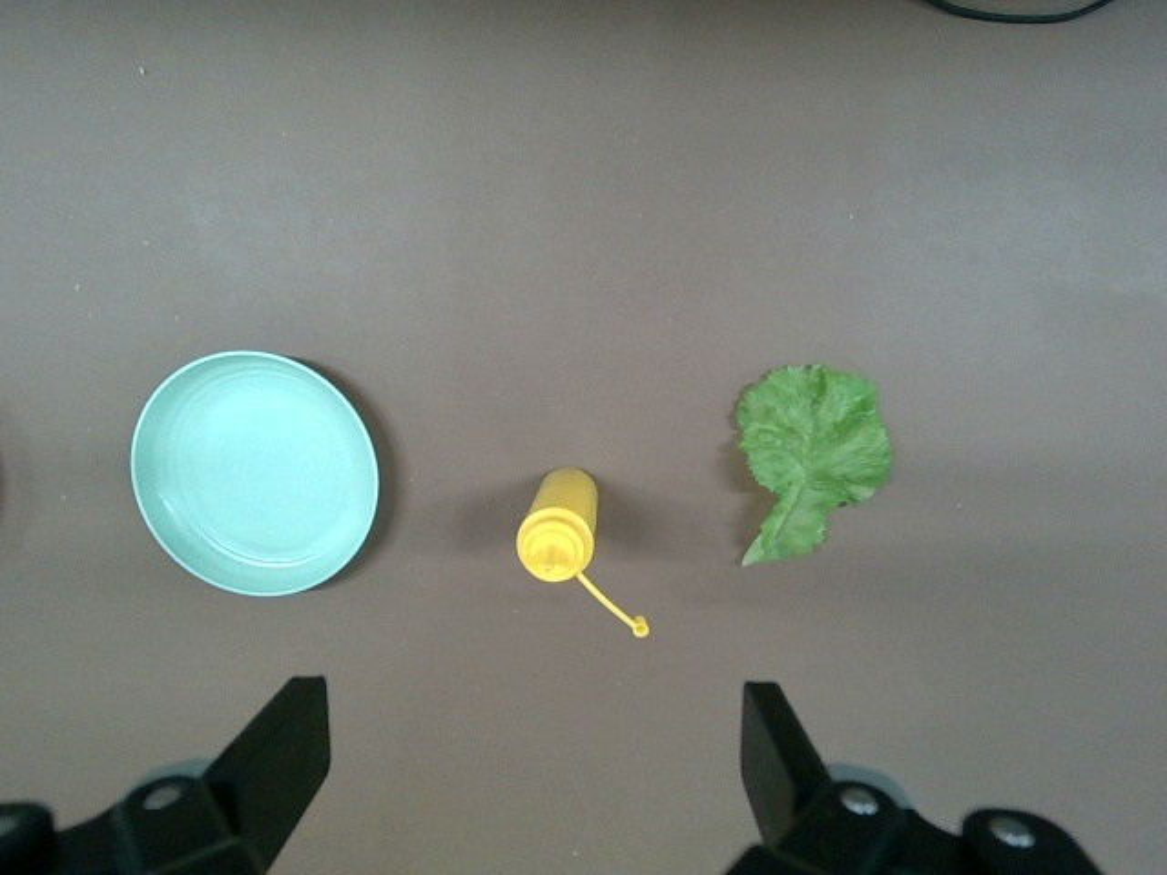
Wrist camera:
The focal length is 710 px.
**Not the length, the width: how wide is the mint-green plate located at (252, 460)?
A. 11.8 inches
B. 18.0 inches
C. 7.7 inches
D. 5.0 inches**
C. 7.7 inches

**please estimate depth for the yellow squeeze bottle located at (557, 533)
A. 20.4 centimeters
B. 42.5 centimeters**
B. 42.5 centimeters

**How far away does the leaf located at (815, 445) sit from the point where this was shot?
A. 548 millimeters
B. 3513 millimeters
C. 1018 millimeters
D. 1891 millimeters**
A. 548 millimeters

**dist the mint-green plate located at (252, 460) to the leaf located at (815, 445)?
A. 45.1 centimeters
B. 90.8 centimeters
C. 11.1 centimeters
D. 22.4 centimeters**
A. 45.1 centimeters

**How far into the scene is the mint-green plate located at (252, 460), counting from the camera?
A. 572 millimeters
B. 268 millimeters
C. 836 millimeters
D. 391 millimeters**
A. 572 millimeters

